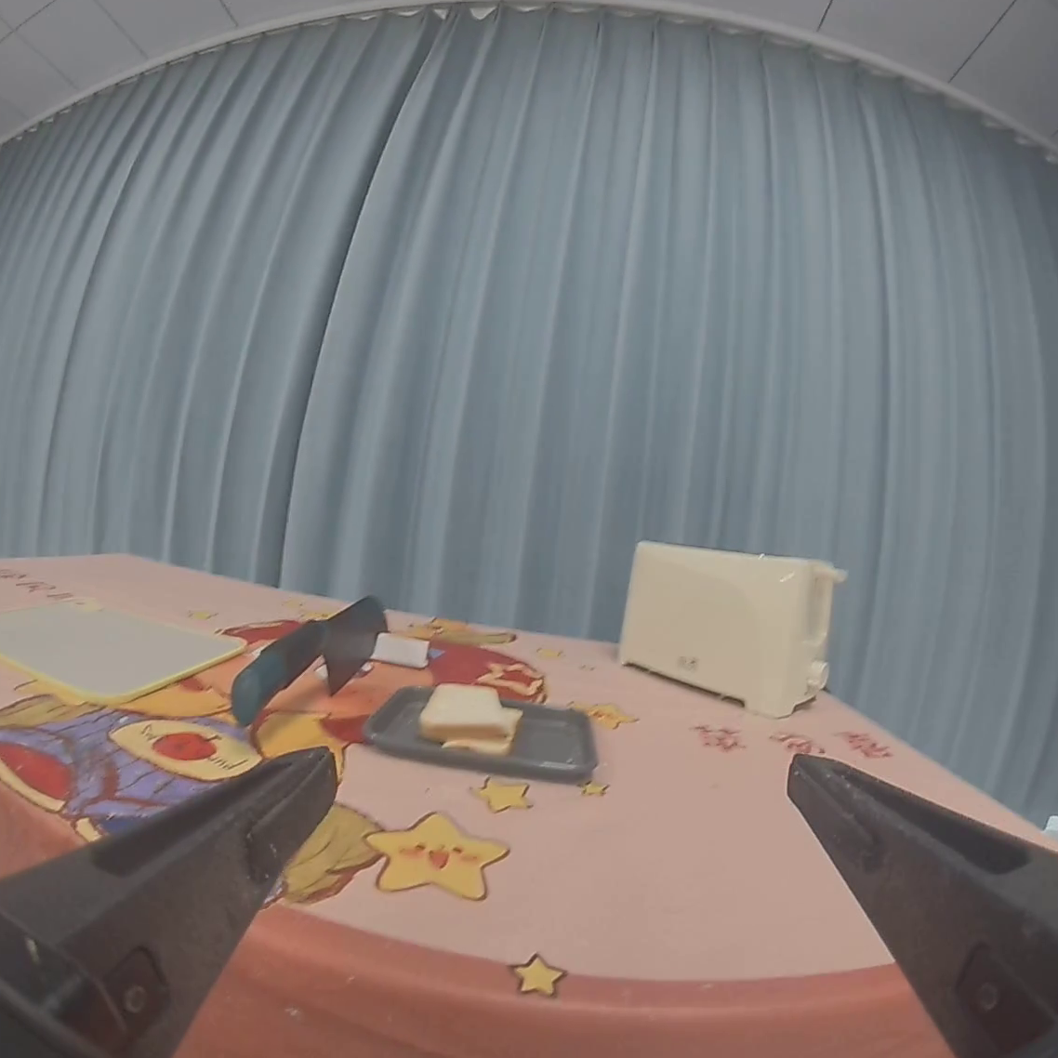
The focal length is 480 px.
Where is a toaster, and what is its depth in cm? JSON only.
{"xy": [730, 624], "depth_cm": 48.0}
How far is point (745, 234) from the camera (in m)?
1.167
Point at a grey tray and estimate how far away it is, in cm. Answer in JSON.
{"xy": [550, 747], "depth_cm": 32.1}
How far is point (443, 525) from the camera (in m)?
1.179
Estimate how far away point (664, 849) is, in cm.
22.3
